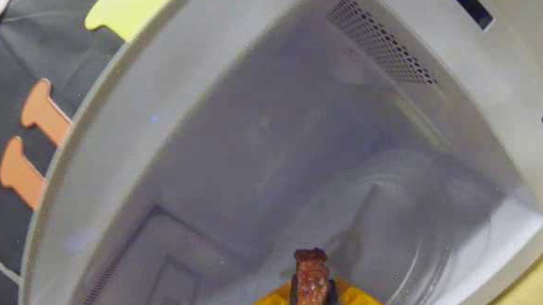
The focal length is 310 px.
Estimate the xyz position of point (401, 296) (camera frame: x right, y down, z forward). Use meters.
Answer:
(0.096, 0.123, 0.187)

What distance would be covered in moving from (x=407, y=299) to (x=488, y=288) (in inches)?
2.46

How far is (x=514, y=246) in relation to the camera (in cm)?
14.0

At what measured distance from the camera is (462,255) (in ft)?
0.561

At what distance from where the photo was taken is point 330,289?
10.8 cm

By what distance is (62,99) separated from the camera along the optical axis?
20.31 inches

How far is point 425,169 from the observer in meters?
0.256

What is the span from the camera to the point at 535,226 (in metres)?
0.133

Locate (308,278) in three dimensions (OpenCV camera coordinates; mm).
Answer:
(15, 59, 114)

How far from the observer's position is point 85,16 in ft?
1.685

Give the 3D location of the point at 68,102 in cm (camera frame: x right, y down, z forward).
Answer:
(-42.8, -12.4, 51.8)

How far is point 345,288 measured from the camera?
0.115 metres

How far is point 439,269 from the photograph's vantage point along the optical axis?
17.9 cm
